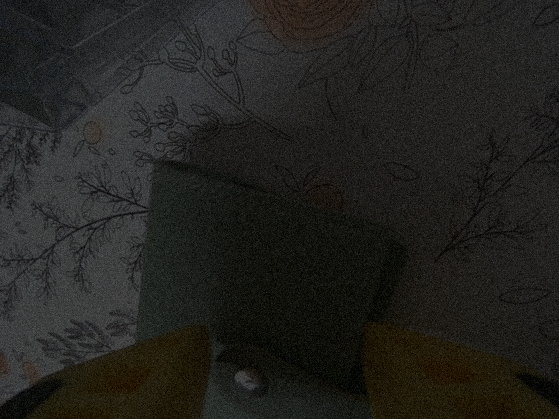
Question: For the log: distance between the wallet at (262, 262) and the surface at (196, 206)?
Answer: 2.4 cm

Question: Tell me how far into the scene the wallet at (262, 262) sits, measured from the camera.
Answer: 9.3 cm

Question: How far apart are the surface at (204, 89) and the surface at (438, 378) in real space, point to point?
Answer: 10.2 cm

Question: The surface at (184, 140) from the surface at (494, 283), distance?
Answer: 10.3 cm

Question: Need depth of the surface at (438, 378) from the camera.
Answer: 7.2 cm

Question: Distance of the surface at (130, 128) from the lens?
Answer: 12.3 cm

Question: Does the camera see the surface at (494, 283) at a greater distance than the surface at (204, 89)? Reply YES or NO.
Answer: NO

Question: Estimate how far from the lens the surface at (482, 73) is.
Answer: 8.3 cm

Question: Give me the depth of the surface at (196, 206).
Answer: 9.6 cm

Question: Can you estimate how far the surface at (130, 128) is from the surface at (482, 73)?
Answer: 11.2 cm

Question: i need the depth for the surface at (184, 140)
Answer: 11.6 cm

